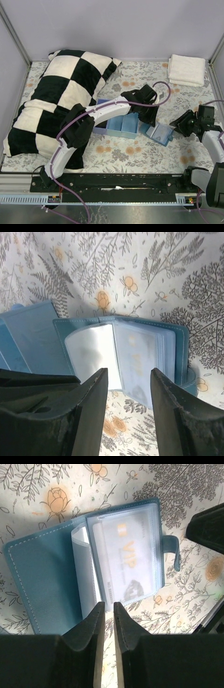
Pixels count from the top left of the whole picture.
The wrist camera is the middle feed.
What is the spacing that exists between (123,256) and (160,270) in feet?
0.131

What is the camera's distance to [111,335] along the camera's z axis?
0.719ft

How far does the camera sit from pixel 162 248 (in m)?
0.156

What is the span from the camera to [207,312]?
151 millimetres

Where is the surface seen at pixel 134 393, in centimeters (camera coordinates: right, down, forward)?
(2.7, 5.9, 23.6)

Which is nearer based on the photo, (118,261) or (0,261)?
(118,261)

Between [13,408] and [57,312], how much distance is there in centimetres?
16.0

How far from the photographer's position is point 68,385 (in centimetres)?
21.6

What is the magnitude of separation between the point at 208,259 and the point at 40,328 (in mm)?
221

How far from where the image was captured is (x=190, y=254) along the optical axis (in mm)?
143

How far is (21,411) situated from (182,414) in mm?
162

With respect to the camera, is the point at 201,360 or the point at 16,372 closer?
the point at 201,360

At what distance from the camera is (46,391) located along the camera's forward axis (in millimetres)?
195

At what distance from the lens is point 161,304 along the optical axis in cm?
17.7

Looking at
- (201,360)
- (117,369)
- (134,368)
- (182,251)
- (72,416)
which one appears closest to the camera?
(72,416)

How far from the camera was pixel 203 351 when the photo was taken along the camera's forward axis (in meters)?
0.167

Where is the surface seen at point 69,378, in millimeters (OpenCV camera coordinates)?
(-46, 38, 224)
